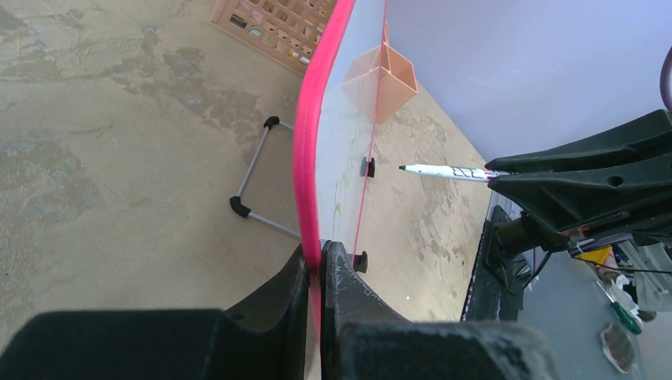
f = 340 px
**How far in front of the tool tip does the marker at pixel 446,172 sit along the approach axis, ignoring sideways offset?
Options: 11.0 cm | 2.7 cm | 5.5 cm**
11.0 cm

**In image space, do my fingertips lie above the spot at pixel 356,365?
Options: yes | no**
yes

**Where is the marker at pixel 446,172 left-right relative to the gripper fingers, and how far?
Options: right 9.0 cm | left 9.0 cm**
right 9.0 cm

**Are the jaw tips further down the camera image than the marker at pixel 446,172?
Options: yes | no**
yes

